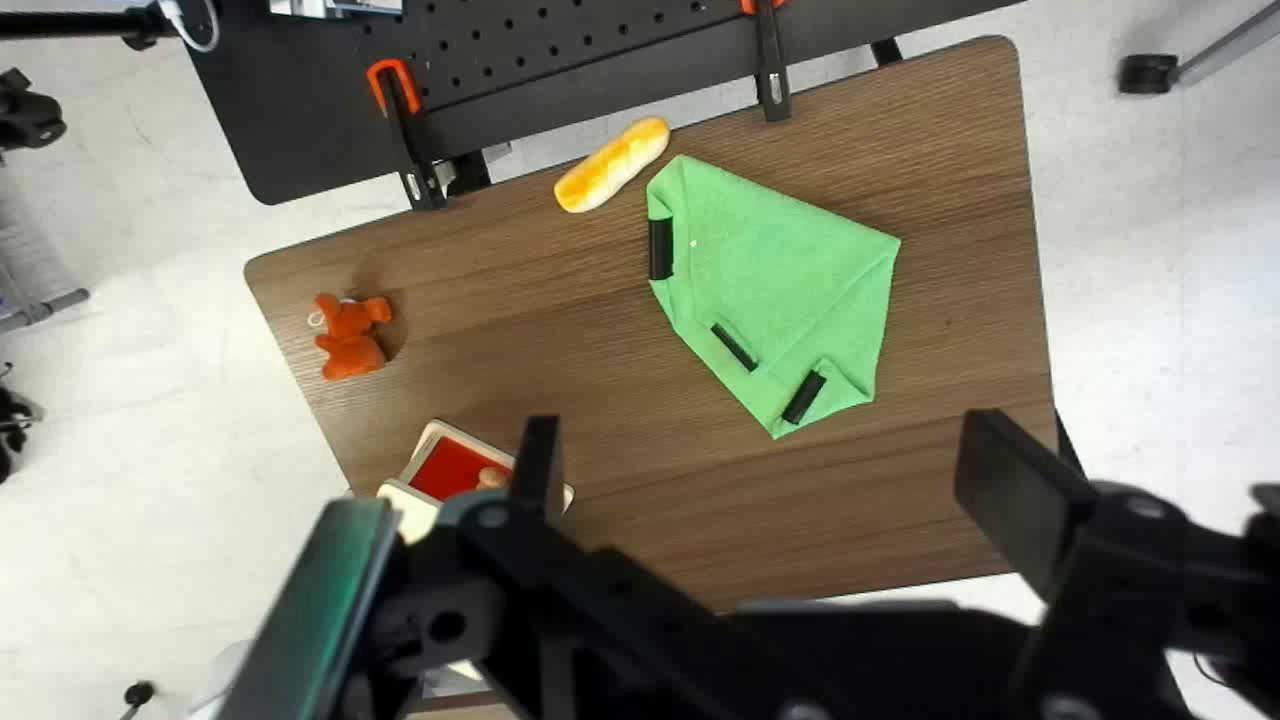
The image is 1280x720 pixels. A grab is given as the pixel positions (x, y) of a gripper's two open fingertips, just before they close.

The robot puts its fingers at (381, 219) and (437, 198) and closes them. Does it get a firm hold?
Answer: No

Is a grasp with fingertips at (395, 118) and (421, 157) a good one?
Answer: No

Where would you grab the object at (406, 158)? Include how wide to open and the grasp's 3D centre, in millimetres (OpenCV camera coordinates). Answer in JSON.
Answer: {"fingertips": [[381, 150], [440, 131]], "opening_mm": 53, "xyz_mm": [-182, -174, 573]}

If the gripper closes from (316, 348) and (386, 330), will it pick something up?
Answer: Yes

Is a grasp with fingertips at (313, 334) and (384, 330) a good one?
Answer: Yes

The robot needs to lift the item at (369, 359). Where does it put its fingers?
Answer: [[335, 285], [372, 376]]

